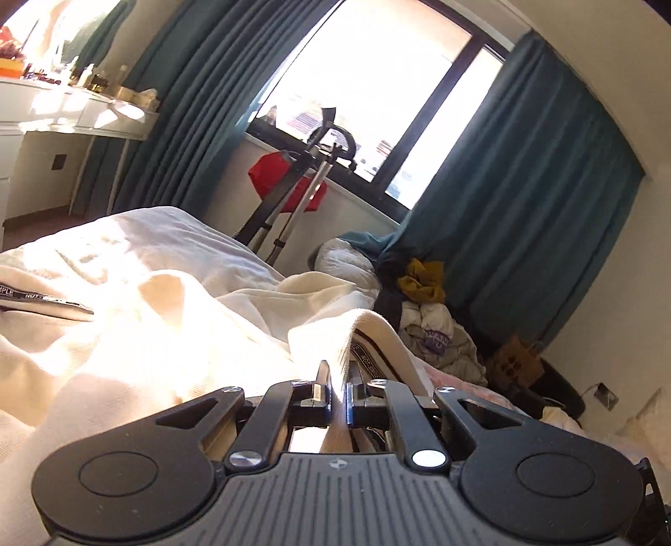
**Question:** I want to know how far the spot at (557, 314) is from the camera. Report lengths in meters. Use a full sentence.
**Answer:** The photo places the spot at (557, 314) at a depth of 1.73 m.

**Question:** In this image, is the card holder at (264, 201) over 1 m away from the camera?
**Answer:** No card holder in view, so I can't say.

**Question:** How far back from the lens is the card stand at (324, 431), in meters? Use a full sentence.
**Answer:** This image doesn't seem to have a card stand in it.

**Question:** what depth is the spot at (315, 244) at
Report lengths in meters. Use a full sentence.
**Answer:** The photo places the spot at (315, 244) at a depth of 1.59 m.

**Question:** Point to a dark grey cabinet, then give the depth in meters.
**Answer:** There isn't a dark grey cabinet in this view.

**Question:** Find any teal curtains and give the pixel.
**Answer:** (524, 189)

